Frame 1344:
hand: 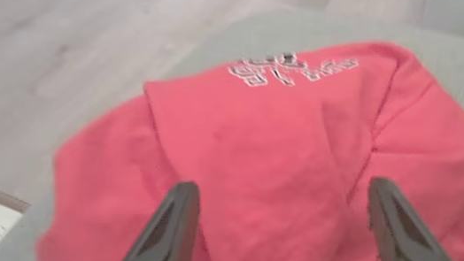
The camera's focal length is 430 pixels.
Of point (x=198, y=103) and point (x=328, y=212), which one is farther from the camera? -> Point (x=198, y=103)
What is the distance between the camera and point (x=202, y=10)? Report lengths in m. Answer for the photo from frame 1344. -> 1.195 m
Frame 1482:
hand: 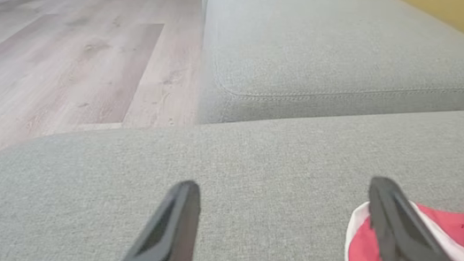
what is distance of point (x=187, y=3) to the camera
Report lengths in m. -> 2.896 m
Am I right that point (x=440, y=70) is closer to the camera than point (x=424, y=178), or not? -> No
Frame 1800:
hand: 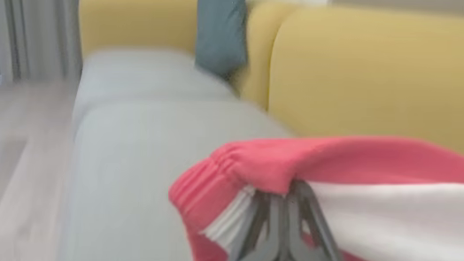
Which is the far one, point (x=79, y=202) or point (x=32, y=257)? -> Point (x=32, y=257)
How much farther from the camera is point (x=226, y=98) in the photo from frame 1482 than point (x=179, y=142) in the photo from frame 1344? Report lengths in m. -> 0.508 m
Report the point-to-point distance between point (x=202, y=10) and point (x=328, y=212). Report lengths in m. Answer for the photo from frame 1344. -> 1.109 m
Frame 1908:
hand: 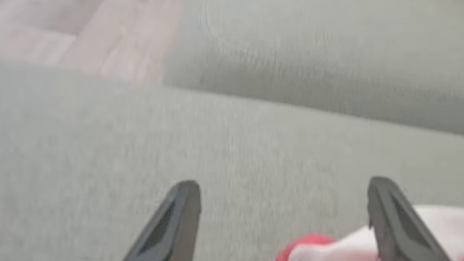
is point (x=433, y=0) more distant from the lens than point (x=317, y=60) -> Yes
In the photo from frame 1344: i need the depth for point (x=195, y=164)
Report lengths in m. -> 0.154 m
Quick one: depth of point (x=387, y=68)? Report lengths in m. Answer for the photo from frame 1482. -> 0.679 m
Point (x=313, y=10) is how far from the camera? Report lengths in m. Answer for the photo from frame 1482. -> 0.980 m
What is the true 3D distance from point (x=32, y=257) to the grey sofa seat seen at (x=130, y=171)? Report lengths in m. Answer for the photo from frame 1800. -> 0.553 m
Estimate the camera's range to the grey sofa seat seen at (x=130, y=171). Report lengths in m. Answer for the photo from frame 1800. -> 0.855 m
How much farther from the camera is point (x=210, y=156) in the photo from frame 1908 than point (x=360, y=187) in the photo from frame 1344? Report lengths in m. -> 0.091 m
